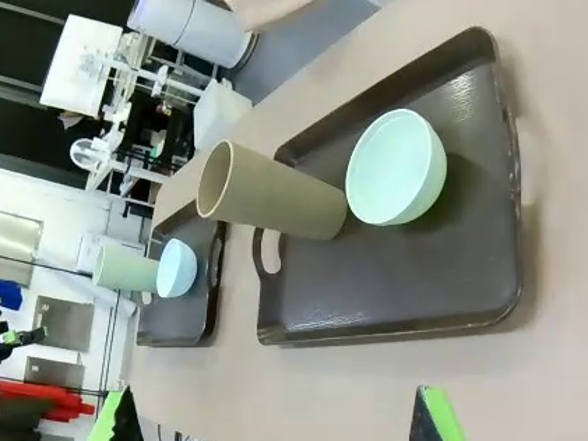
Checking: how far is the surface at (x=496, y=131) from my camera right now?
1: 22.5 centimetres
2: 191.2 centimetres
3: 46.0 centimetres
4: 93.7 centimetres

3

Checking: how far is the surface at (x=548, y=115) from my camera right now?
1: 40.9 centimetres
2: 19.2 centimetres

1

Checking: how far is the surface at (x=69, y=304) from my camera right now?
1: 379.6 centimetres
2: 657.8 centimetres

1

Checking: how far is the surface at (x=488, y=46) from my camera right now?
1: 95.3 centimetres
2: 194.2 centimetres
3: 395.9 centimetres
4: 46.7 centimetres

4

